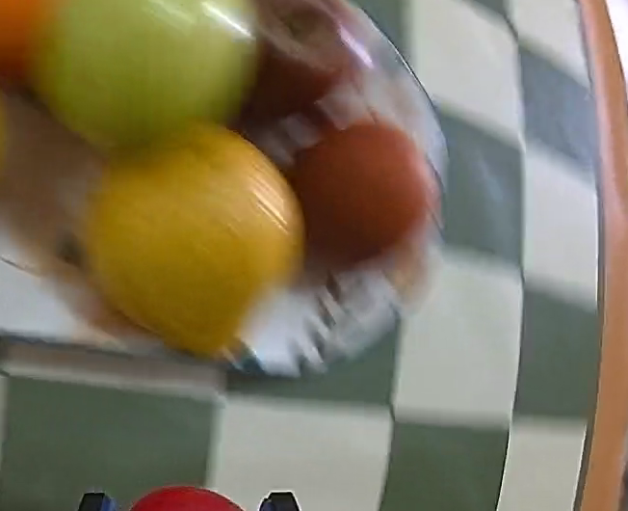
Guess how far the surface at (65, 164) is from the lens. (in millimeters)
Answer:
Estimated at 193 mm.
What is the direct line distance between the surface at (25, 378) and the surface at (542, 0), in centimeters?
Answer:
The distance is about 39.1 cm.
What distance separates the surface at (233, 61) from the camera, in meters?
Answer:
Looks like 0.145 m.
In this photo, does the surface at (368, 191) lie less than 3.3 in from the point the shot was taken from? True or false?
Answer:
False
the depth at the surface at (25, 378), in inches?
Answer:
Looks like 7.2 in.
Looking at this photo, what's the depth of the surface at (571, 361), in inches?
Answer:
Its depth is about 12.9 in.
